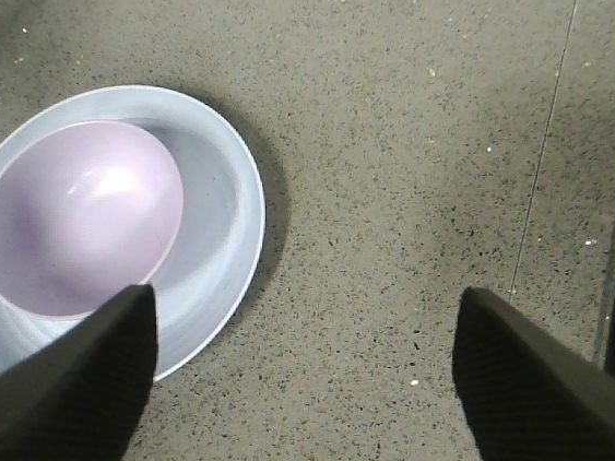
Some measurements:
remaining end effector advance to the plate	0.22 metres
the bowl at pixel (x=81, y=215) forward separation from the jaw tips along the gripper's pointing direction	0.26 metres
TCP lateral offset to the plate	0.07 metres to the left
